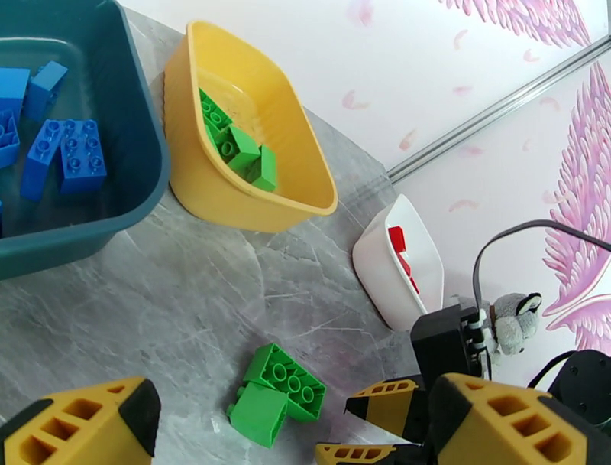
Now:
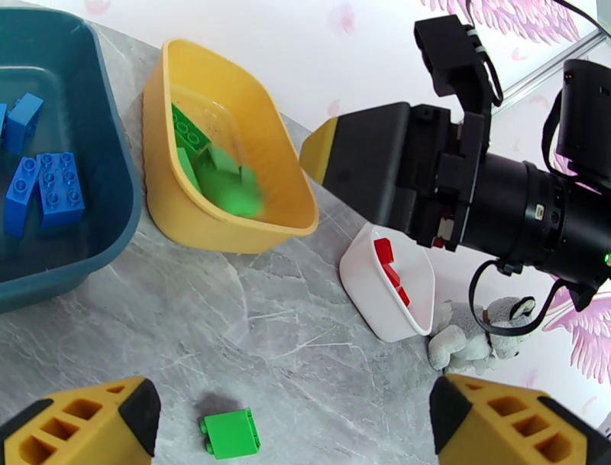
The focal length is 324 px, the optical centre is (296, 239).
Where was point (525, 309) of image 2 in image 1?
[532, 305]
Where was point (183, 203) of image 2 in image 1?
[208, 175]
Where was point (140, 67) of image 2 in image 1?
[161, 48]
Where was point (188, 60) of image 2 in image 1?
[210, 43]
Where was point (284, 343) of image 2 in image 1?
[299, 324]
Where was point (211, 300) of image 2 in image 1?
[229, 276]
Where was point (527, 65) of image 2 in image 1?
[538, 66]
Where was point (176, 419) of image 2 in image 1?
[191, 395]
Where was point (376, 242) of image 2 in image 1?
[390, 229]
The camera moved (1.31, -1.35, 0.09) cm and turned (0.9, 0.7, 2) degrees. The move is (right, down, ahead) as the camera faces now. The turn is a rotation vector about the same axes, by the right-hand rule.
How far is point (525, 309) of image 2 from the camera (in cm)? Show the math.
Match in image 1: (532, 305)
Lens distortion: too large to triangulate
Estimated depth ~ 43.6 cm
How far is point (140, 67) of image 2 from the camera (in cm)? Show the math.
Match in image 1: (161, 48)
Lens distortion: too large to triangulate
Estimated depth ~ 31.5 cm
